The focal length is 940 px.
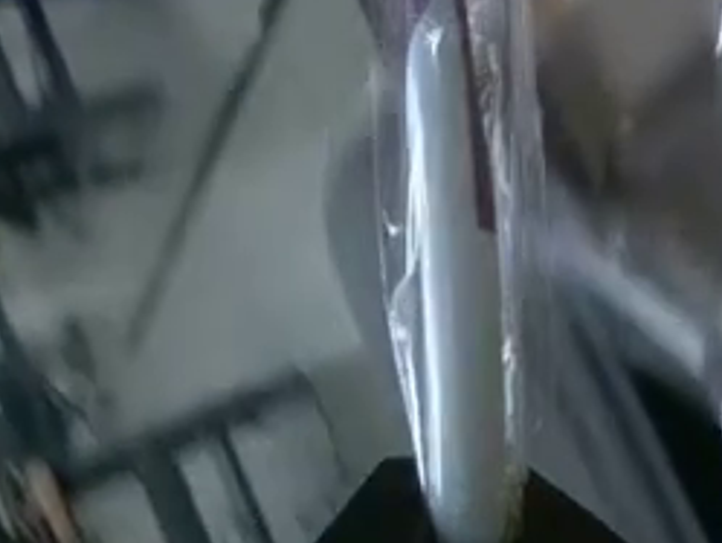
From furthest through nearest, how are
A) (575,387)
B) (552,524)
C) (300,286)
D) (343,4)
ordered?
1. (300,286)
2. (343,4)
3. (575,387)
4. (552,524)

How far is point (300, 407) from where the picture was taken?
10.245 ft

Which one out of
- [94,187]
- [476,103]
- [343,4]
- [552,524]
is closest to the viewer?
[552,524]

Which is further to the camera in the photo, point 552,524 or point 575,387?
point 575,387

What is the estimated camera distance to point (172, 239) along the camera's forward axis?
3821 mm

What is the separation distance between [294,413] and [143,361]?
1615 millimetres

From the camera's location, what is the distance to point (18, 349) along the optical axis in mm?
4322

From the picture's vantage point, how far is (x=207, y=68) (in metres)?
2.97

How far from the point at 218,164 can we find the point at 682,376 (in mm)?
2946

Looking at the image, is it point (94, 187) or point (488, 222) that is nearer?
point (488, 222)

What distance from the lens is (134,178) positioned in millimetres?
4008

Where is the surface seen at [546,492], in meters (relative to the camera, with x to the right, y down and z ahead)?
(0.018, 0.021, 0.089)

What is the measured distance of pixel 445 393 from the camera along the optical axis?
0.09m

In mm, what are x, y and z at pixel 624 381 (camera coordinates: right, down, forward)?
(71, 30, 251)

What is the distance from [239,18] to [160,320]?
6.490 feet

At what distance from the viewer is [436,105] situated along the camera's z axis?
0.336 feet

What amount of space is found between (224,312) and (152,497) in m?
0.87

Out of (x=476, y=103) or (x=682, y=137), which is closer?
(x=476, y=103)

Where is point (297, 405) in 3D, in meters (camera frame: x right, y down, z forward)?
(-0.211, 0.449, 3.126)

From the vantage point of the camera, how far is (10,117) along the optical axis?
331.4 centimetres

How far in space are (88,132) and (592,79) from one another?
3.50 m

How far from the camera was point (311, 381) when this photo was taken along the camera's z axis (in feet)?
9.68

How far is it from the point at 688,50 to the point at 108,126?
3.55m
